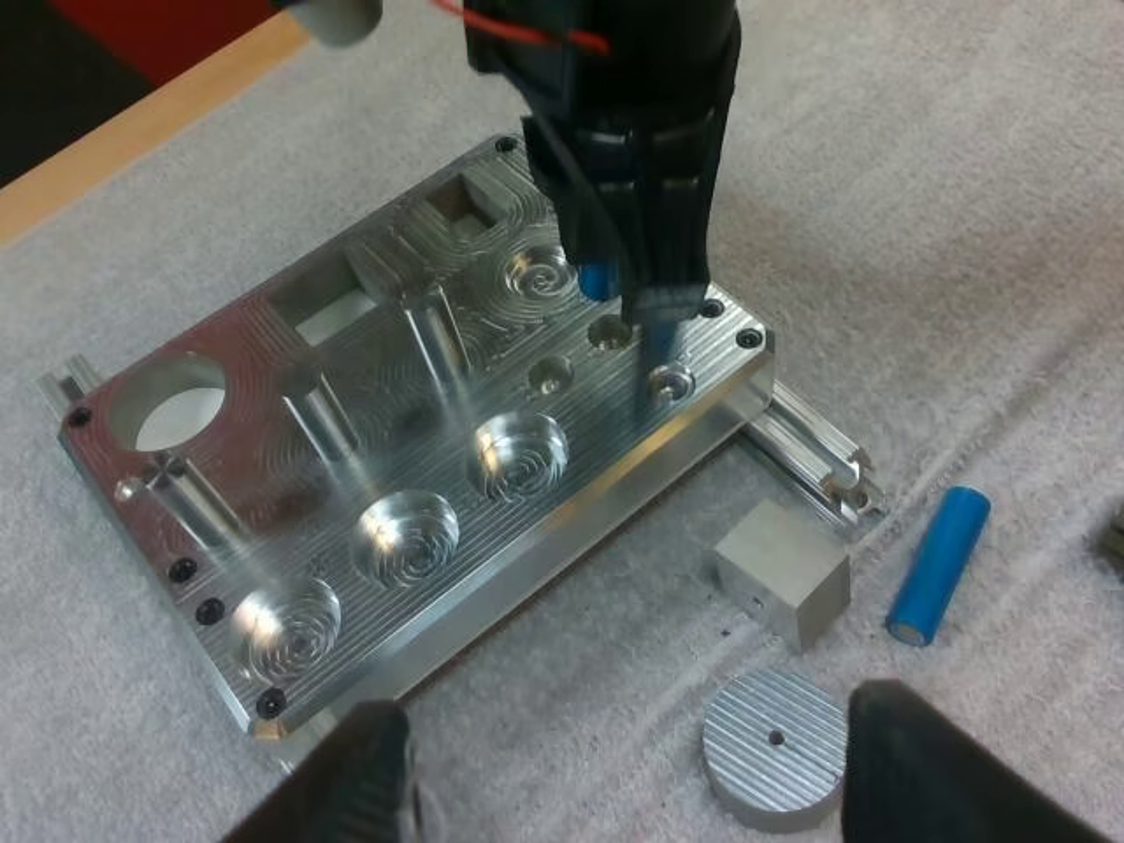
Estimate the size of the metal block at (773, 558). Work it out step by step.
True span ≈ 5.2 cm
Edges: (738, 525), (835, 617)
Span in pixels = √((835 − 738)² + (617 − 525)²) = 134 px
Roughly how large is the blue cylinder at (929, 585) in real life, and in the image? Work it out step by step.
True span ≈ 6.7 cm
Edges: (903, 642), (973, 490)
Span in pixels = √((973 − 903)² + (642 − 490)²) = 167 px
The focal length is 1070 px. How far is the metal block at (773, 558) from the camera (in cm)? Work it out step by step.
Depth = focal length × true span / span in pixels = 1070 × 5.2 / 134 = 41.5 cm
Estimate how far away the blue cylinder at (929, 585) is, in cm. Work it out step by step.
Depth = focal length × true span / span in pixels = 1070 × 6.7 / 167 = 42.9 cm
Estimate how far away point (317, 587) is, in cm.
38.8
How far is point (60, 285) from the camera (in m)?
0.573
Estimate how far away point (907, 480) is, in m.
0.443
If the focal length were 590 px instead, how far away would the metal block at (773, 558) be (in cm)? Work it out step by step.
Depth = focal length × true span / span in pixels = 590 × 5.2 / 134 = 22.9 cm
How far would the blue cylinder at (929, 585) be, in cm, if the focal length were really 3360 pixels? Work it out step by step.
Depth = focal length × true span / span in pixels = 3360 × 6.7 / 167 = 134.8 cm
